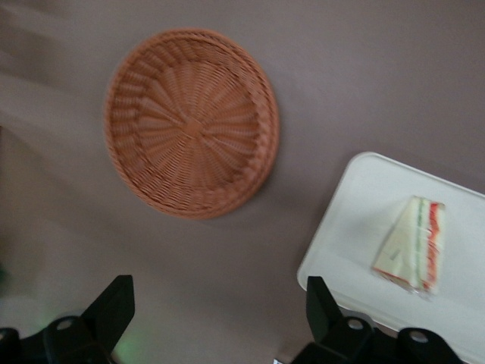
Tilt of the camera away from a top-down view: 16 deg
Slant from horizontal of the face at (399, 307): 1 deg
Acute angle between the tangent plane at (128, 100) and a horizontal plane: 54 deg
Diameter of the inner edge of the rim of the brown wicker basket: 275 mm
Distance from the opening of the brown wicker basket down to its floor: 51 mm
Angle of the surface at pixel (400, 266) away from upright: 16 deg
